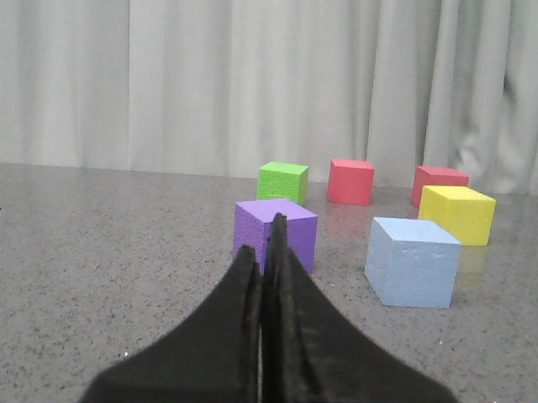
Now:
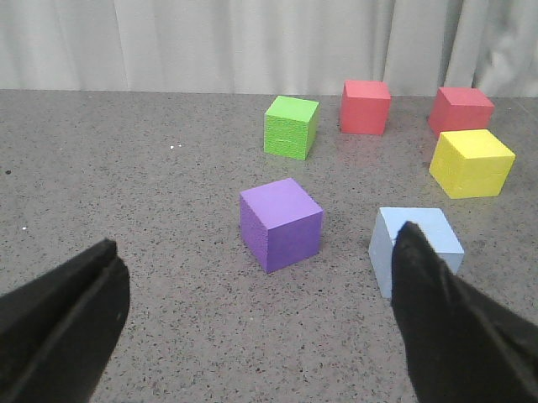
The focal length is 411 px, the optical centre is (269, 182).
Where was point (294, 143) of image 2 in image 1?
[286, 197]
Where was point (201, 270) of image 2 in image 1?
[190, 278]
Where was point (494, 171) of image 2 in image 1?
[478, 217]
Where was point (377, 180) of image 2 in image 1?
[367, 230]
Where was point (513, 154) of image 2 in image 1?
[493, 200]
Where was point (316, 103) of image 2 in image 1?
[306, 167]
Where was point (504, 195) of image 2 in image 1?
[493, 246]
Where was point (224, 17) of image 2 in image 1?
[224, 107]
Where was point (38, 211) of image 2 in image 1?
[23, 233]
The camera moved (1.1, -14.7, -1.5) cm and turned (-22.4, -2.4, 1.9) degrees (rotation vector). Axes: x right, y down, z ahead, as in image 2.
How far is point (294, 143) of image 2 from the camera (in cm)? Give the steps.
Same point in image 1: (286, 197)
Lens distortion: small
Corrected for the turn = (286, 197) rotated by (22.4, 2.4, -1.9) degrees = (303, 29)
Disparity in y = 29 − 143 = -114 px
Pixels from centre = 29 − 182 = -153 px
Depth = (focal length × move down − pixels from centre × move ahead) ÷ disparity = (411 × (-14.7) − (-153) × (-1.5)) ÷ (-114) = (-6041.7 − 229.5) ÷ (-114) = -6271.2 ÷ (-114) = 55.0 cm
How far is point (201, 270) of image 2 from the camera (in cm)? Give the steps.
Same point in image 1: (190, 278)
Lens distortion: small
Corrected for the turn = (190, 278) rotated by (22.4, 2.4, -1.9) degrees = (209, 117)
Disparity in y = 117 − 270 = -153 px
Pixels from centre = 117 − 182 = -65 px
Depth = (focal length × move down − pixels from centre × move ahead) ÷ disparity = (411 × (-14.7) − (-65) × (-1.5)) ÷ (-153) = (-6041.7 − 97.5) ÷ (-153) = -6139.2 ÷ (-153) = 40.1 cm
